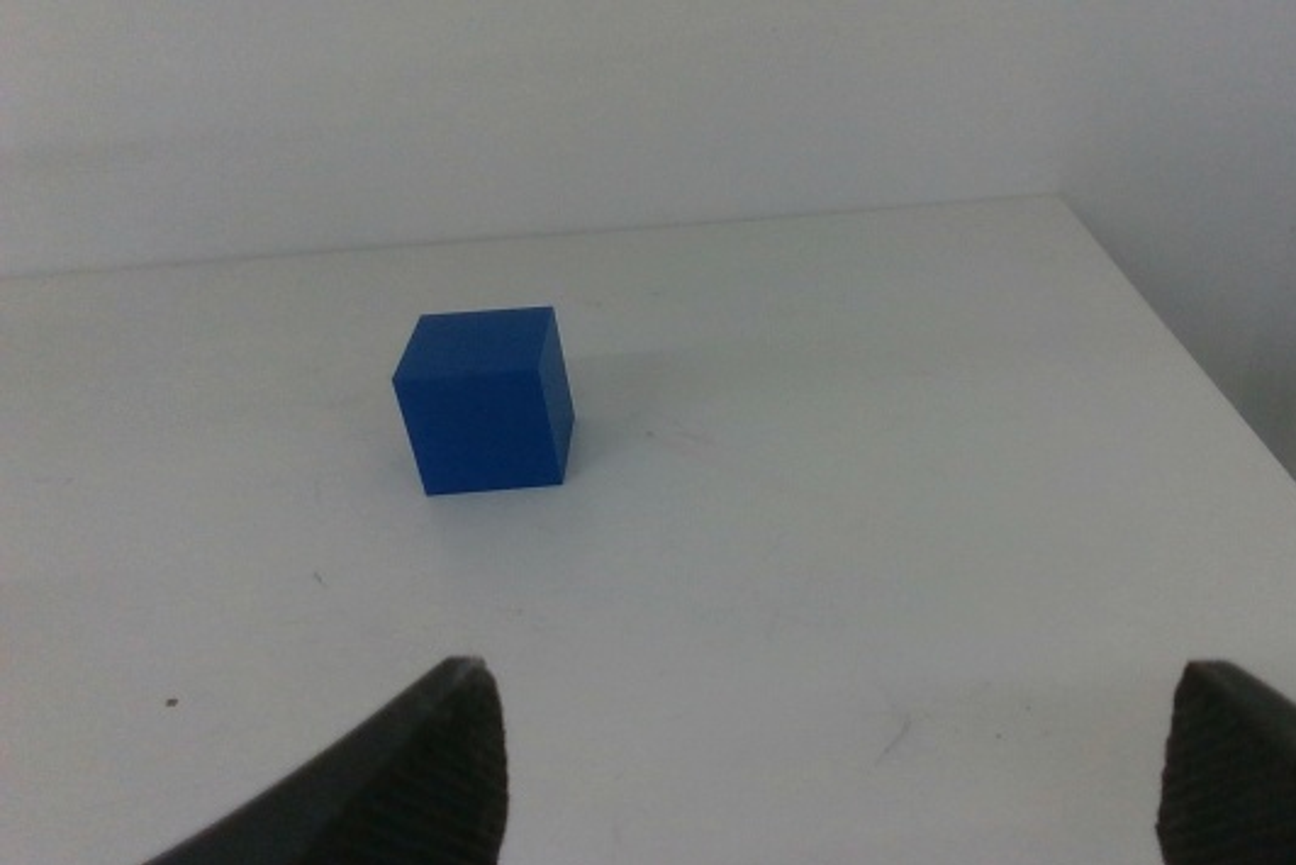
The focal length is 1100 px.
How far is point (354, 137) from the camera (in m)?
0.59
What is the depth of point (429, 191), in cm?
61.0
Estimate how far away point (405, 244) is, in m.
0.62
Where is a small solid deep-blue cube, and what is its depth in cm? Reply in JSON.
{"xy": [478, 381], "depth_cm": 38.6}
